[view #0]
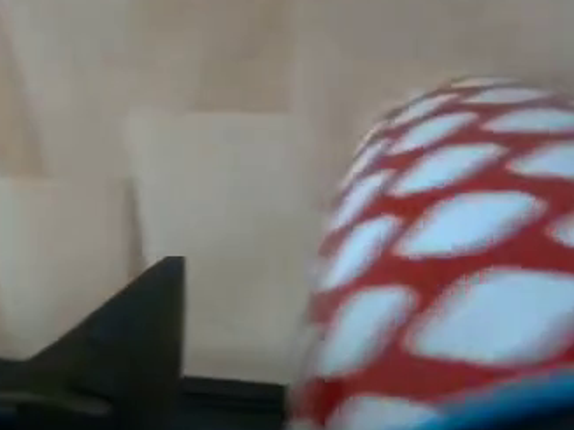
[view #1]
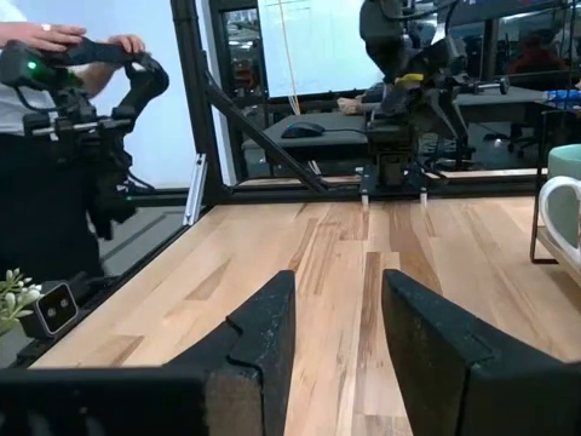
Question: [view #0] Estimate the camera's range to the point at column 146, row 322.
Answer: Estimated at 3.0 inches.

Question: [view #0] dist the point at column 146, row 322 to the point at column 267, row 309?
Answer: Best guess: 4.4 inches.

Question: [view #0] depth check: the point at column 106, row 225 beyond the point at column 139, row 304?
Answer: yes

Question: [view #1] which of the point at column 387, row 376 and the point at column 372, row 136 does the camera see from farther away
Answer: the point at column 372, row 136

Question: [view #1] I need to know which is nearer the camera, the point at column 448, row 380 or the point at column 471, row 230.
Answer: I'd say the point at column 448, row 380.

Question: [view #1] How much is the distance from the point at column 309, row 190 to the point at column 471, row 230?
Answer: Roughly 12.8 inches in a straight line.

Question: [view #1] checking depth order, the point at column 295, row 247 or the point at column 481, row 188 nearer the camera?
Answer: The point at column 295, row 247 is the nearer one.

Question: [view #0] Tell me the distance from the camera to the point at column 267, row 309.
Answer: Roughly 7.3 inches.

